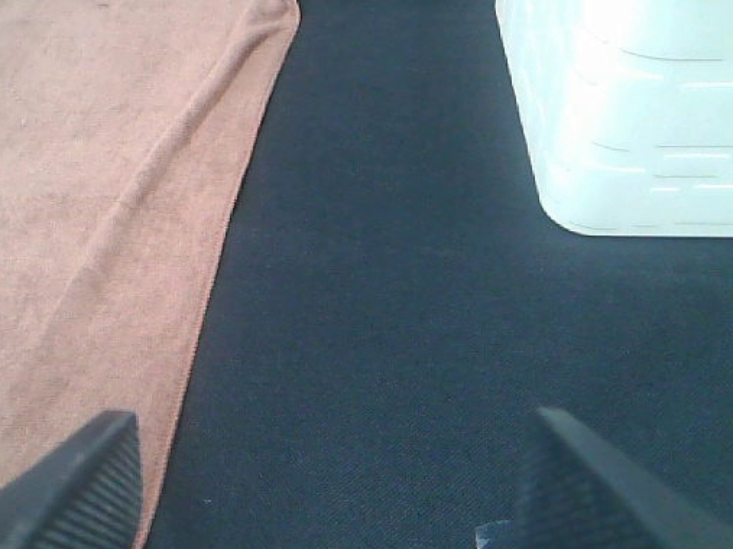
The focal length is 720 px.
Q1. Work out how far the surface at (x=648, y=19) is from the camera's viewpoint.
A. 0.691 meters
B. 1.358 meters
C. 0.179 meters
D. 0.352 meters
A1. D

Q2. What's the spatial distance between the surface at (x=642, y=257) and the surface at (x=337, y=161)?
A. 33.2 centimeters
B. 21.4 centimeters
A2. B

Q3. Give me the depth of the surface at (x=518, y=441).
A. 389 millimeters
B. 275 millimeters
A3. A

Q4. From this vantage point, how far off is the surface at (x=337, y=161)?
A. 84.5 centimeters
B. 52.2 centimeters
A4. B

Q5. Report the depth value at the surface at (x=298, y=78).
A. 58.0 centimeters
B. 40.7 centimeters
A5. A

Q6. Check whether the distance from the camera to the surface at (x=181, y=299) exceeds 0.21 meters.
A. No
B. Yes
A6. B

